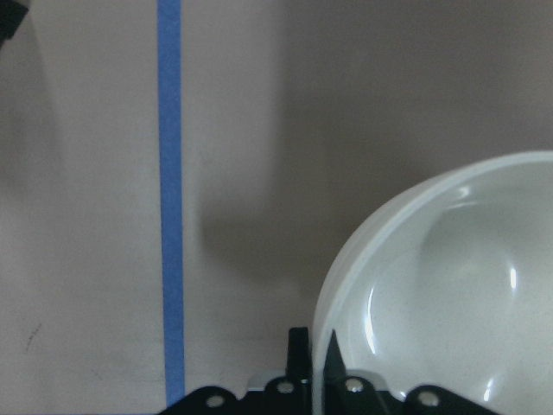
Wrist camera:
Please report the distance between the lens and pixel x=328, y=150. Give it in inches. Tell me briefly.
Roughly 7.6 in.
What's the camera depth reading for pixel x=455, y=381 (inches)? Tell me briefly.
Roughly 8.3 in.
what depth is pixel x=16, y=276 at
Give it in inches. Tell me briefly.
The depth is 7.5 in.
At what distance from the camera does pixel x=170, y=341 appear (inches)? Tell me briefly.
Close to 8.1 in.
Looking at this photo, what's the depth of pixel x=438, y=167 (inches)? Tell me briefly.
Estimated at 7.8 in.
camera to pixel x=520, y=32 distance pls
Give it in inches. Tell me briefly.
Maybe 7.4 in.
